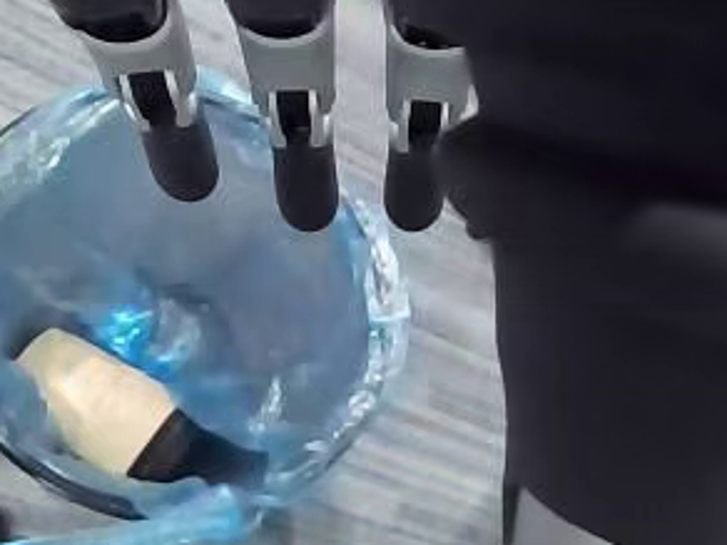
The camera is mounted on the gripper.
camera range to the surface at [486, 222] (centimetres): 6.4
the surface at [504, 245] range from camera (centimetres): 6.2
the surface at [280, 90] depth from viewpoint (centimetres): 16.8
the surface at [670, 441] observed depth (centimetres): 6.0
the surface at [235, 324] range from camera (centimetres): 56.8
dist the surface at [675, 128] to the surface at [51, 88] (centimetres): 62.4
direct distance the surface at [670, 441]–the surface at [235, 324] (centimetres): 52.2
